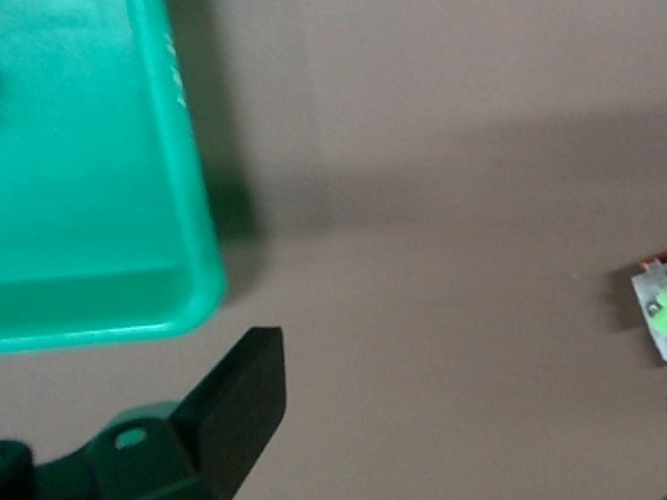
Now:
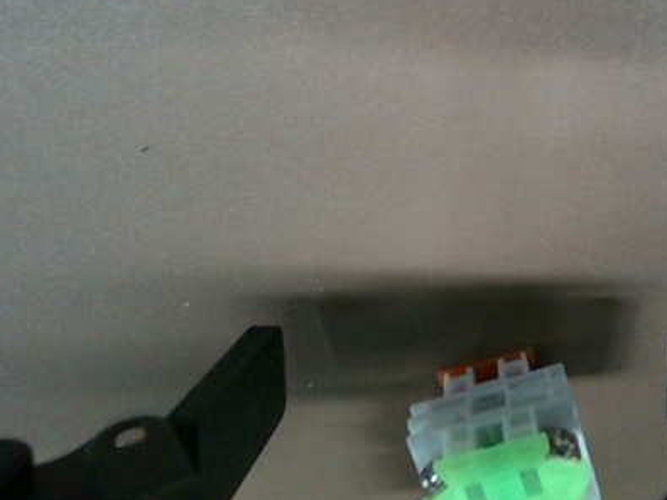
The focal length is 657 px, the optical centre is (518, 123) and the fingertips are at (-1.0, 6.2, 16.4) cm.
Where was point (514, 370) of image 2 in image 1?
out of view
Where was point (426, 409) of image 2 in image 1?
[640, 277]
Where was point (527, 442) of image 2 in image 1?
out of view
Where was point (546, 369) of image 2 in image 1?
out of view
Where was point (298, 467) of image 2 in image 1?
[570, 320]
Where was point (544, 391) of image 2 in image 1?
out of view
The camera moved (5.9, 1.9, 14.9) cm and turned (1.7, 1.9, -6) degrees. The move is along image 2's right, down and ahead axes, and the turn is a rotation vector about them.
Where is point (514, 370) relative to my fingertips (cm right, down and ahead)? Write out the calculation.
Same point in image 1: out of view, so can't triangulate
Depth by eye ≈ 15.5 cm
Right of the camera = (x − centre x) × depth ÷ focal length = (514 − 518) × 15.5 ÷ 657 = -0.1 cm
Down from the camera = (y − centre y) × depth ÷ focal length = (370 − 123) × 15.5 ÷ 657 = 5.8 cm
From the fingertips = (right, down, depth) − fingertips = (-0.1, 5.8, 15.5) − (-1.0, 6.2, 16.4) = (0.9, -0.4, -0.9) cm
Between the fingers? yes
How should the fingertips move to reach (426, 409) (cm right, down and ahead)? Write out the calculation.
Same point in image 1: (640, 277)
Lens distortion: small
With the camera's turn undone = (640, 277) rotated by (-1.7, -1.9, 6) degrees = (601, 308)
Disparity in x = 601 − 426 = 175 px
Pixels from centre = 601 − 518 = 83 px
Depth = (focal length × move right − pixels from centre × move ahead) ÷ disparity = (657 × 5.9 − 83 × 14.9) ÷ 175 = (3876.3 − 1236.7) ÷ 175 = 2639.6 ÷ 175 = 15.1 cm
Right of the camera = (x − centre x) × depth ÷ focal length = (426 − 518) × 15.1 ÷ 657 = -2.1 cm
Down from the camera = (y − centre y) × depth ÷ focal length = (409 − 123) × 15.1 ÷ 657 = 6.6 cm
From the fingertips = (right, down, depth) − fingertips = (-2.1, 6.6, 15.1) − (-1.0, 6.2, 16.4) = (-1.1, 0.4, -1.3) cm
Between the fingers? yes
